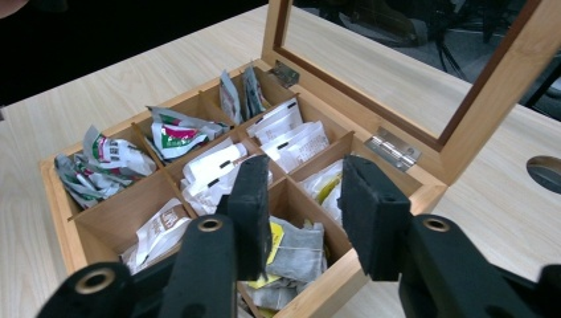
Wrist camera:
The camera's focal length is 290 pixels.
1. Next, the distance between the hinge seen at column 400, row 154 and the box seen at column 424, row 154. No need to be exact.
I get 17mm.
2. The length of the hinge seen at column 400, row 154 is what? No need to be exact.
About 38mm.
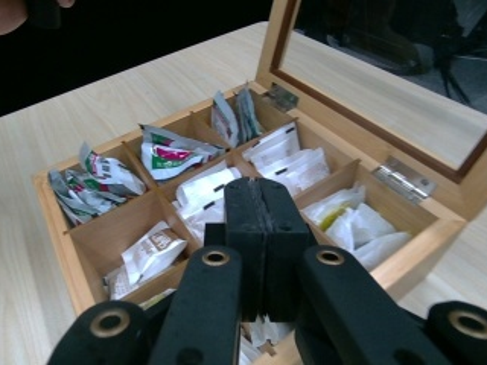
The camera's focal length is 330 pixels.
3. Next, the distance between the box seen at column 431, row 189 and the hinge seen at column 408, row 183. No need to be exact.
I get 15mm.
